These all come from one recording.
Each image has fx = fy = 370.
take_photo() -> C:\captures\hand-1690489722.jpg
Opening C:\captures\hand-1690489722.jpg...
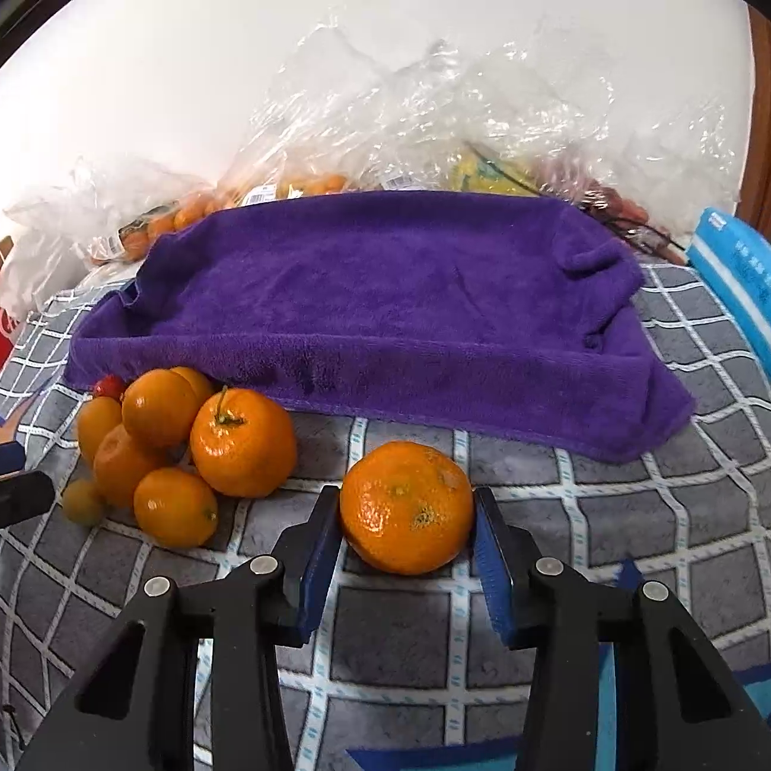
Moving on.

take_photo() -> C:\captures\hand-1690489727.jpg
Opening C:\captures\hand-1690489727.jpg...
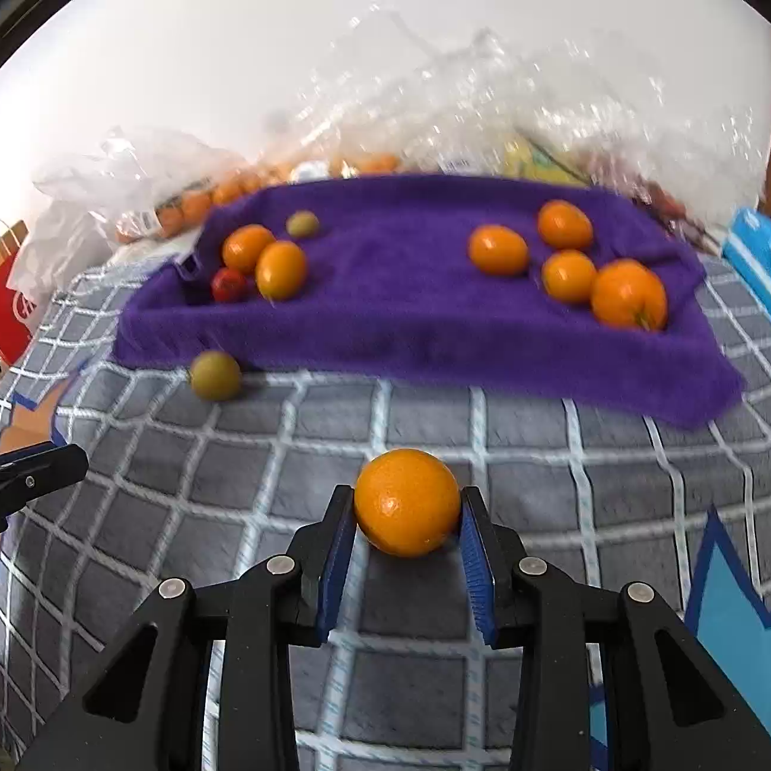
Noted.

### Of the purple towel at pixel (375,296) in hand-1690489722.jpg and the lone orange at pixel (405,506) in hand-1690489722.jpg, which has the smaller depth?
The closer one is the lone orange.

